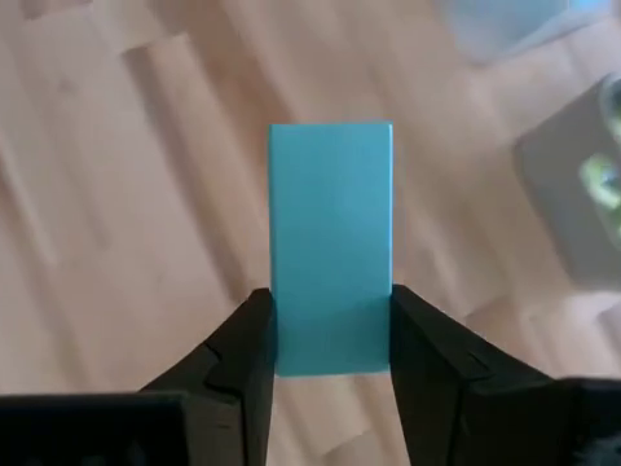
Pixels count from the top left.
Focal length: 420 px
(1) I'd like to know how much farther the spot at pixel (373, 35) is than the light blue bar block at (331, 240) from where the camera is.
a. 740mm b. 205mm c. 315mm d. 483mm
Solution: b. 205mm
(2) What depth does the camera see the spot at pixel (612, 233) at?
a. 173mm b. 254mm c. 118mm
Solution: b. 254mm
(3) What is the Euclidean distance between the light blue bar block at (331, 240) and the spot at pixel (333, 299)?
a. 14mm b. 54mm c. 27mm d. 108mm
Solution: a. 14mm
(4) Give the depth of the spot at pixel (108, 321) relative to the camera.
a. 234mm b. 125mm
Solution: a. 234mm
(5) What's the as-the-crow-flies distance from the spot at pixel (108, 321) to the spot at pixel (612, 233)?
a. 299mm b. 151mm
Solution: a. 299mm
